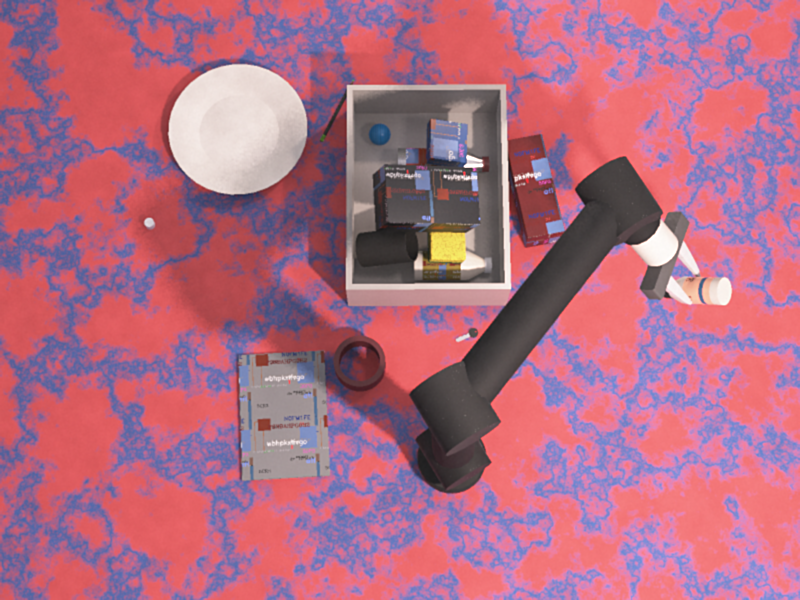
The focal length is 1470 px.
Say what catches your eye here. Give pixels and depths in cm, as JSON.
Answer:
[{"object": "box", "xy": [426, 198], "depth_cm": 266.0}]

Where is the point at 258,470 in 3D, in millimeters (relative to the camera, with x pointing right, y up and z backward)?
(-260, -314, -2712)

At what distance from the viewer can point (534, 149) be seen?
2812 millimetres

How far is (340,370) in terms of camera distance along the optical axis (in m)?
2.720

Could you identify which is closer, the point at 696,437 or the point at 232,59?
the point at 696,437

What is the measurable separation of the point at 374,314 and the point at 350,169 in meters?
0.279

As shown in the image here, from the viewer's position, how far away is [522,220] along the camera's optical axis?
2.792 meters

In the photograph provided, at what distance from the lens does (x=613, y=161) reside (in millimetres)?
2271

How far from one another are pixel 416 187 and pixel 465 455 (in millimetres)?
511

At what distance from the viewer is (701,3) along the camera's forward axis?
2960 mm

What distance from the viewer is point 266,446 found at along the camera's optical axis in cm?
272.3

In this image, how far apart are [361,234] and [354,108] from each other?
0.273 m

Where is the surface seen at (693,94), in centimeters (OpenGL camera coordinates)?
(57.9, 40.6, -291.0)

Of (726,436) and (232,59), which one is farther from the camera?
(232,59)

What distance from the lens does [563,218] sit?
2.845m

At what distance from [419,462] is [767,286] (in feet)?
2.455

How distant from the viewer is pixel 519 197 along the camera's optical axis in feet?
9.147
